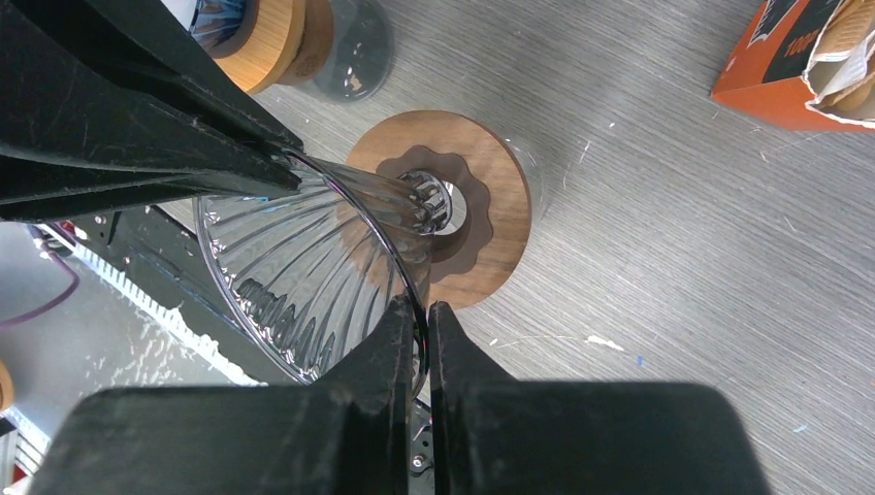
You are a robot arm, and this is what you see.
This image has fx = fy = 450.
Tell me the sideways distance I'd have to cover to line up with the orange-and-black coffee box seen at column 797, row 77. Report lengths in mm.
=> It comes to 144 mm to the right.
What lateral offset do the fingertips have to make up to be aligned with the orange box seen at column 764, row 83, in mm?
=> Close to 154 mm to the right.
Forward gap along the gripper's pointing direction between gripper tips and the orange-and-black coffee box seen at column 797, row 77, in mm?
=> The orange-and-black coffee box seen at column 797, row 77: 78 mm.
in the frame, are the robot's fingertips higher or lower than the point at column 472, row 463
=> In the frame, the robot's fingertips appear higher than the point at column 472, row 463.
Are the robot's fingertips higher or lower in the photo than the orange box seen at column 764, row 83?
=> The robot's fingertips are lower in the photo.
